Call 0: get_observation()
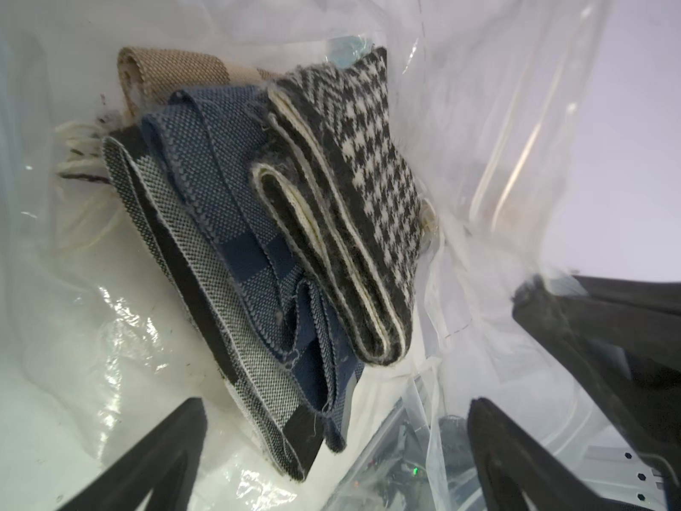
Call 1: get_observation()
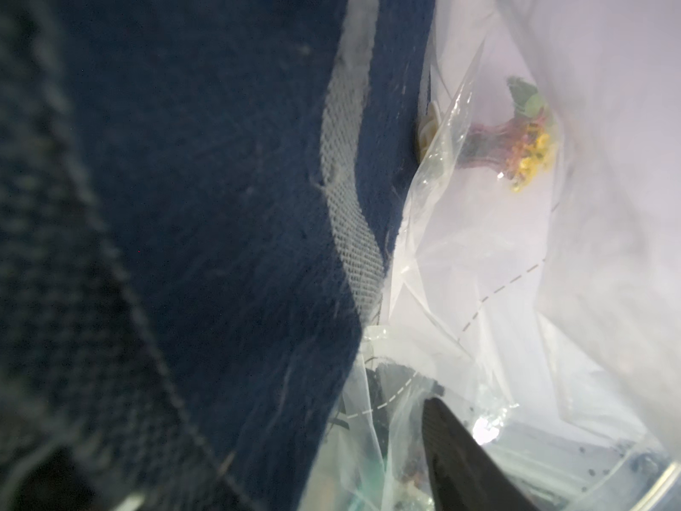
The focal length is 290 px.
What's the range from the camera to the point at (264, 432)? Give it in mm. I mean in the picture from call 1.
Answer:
about 69 mm
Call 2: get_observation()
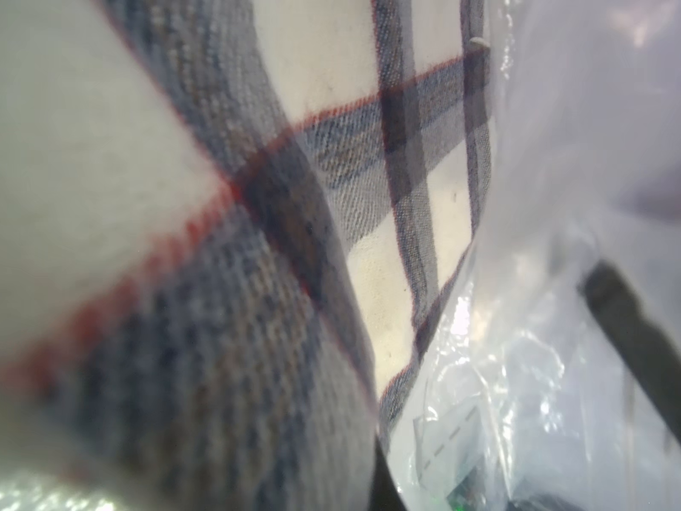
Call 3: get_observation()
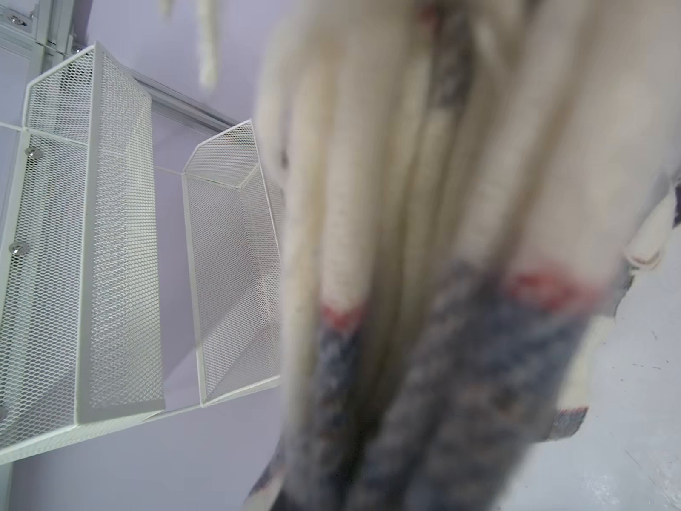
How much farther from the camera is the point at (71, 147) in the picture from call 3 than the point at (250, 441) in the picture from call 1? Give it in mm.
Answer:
264 mm
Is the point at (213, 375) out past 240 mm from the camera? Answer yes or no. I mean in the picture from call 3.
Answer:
yes
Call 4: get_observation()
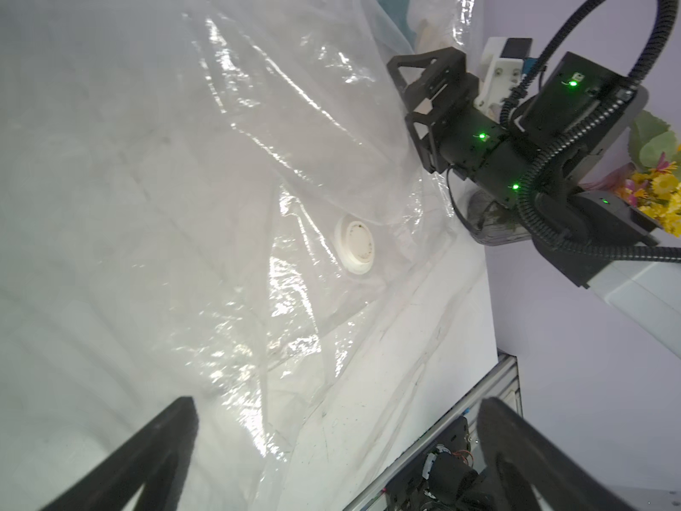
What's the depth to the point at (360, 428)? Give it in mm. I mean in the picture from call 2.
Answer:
about 74 mm
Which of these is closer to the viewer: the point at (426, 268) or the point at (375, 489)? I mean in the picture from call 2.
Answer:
the point at (375, 489)
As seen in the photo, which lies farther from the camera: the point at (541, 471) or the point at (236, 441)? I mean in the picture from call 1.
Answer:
the point at (541, 471)
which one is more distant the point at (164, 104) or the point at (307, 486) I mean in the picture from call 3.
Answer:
the point at (164, 104)
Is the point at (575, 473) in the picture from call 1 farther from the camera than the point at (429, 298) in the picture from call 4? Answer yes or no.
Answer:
no
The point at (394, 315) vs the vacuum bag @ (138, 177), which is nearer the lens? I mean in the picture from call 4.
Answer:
the vacuum bag @ (138, 177)
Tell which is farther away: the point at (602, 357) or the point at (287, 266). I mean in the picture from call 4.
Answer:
the point at (602, 357)
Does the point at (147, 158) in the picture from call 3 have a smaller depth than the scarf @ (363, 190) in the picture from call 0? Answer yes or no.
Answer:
no
